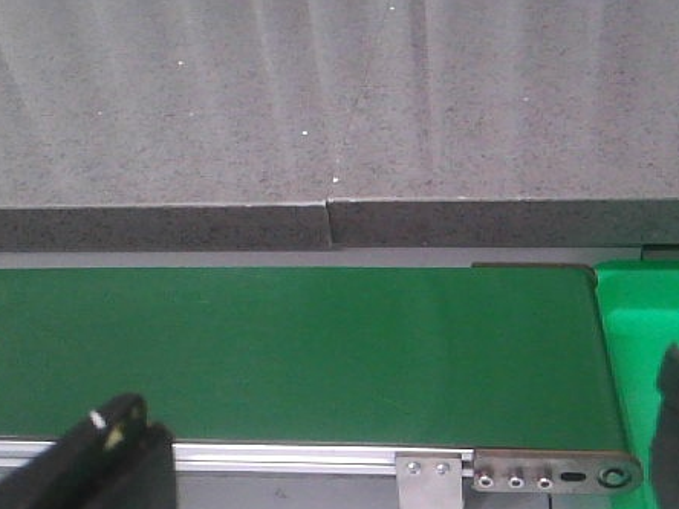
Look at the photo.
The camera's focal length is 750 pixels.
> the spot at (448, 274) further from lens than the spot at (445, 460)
yep
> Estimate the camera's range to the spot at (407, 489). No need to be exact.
39 centimetres
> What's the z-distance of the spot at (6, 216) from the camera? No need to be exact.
57 centimetres
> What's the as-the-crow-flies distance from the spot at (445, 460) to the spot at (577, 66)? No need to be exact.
45 centimetres
